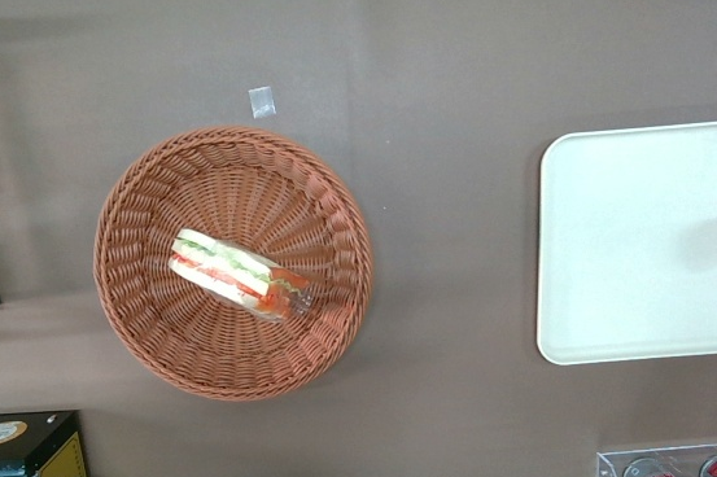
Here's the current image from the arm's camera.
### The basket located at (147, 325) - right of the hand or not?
No.

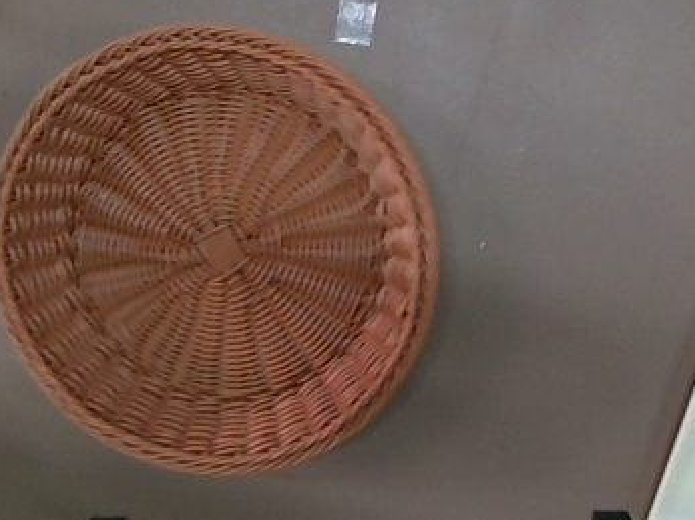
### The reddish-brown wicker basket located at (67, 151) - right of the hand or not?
No.

